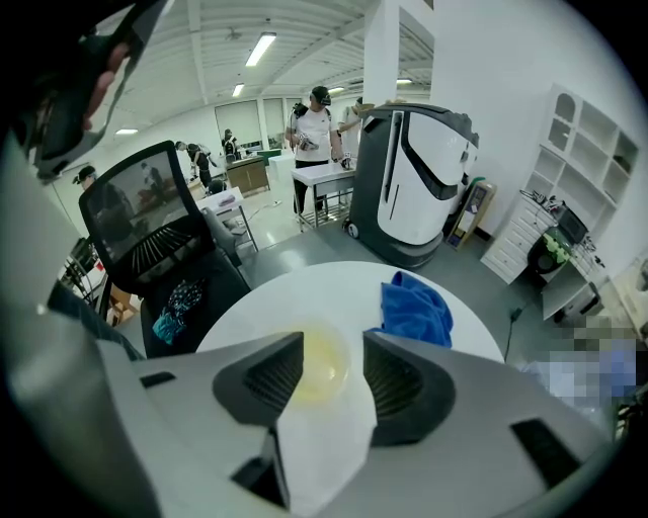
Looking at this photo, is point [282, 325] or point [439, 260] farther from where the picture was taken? point [439, 260]
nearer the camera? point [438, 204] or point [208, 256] point [208, 256]
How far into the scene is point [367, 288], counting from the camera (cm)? 25.6
